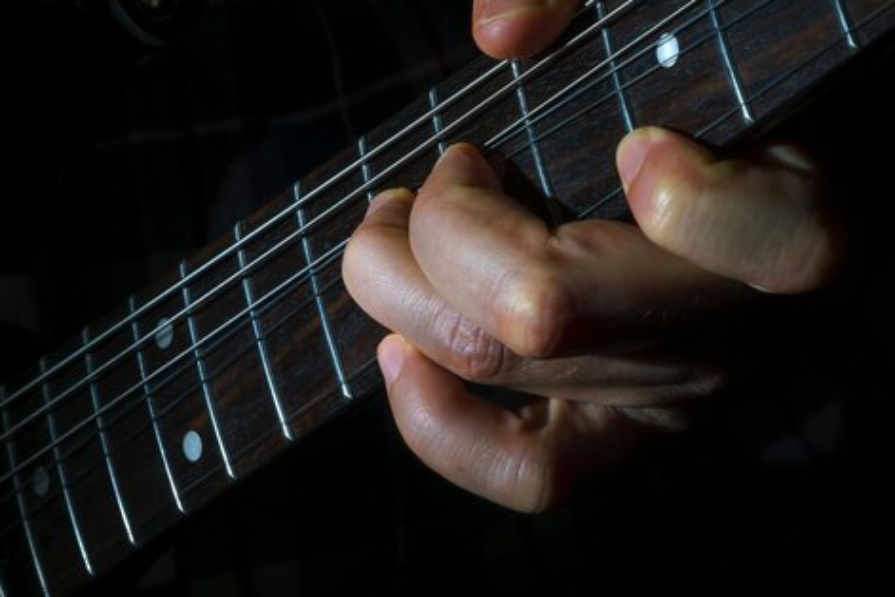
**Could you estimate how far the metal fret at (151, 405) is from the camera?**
363mm

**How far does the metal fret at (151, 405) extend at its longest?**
53mm

